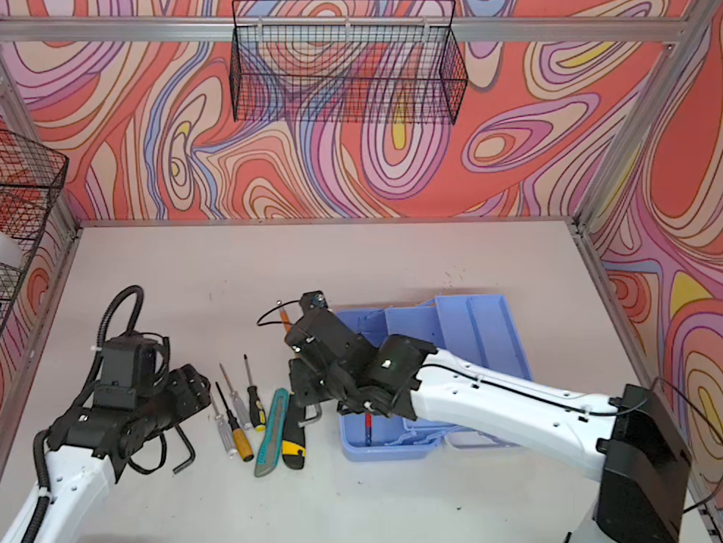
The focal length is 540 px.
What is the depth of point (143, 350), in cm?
63.9
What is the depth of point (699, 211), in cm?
91.7
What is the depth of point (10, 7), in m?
0.91
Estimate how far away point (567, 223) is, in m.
1.27
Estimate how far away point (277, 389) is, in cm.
95.9
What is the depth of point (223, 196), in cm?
123.0
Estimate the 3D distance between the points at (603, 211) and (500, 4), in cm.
55.8
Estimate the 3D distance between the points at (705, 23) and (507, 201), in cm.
47.9
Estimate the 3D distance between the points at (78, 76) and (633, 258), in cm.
115.4
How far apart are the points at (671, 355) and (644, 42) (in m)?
0.57
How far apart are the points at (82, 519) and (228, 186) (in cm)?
81.7
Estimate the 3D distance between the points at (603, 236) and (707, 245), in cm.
33.9
